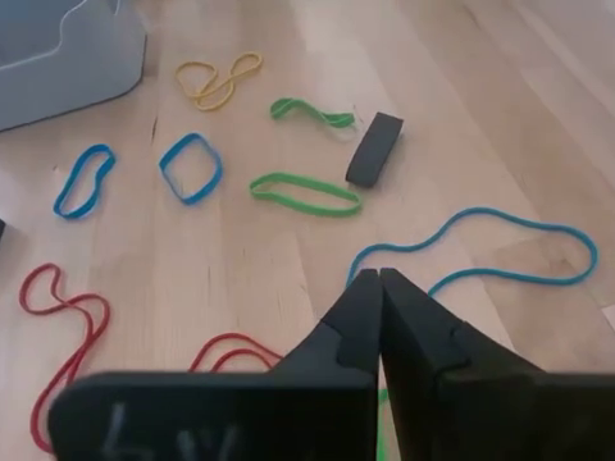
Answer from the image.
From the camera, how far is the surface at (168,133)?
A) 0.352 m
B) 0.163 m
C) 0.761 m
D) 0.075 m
A)
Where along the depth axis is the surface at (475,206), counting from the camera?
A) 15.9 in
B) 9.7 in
B)
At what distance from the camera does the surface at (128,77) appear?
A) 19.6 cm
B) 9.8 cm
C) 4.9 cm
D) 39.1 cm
D)
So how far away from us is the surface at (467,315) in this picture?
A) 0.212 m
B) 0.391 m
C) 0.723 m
A)
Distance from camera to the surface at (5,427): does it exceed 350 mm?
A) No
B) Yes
A)
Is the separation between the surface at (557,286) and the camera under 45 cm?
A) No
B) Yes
B)
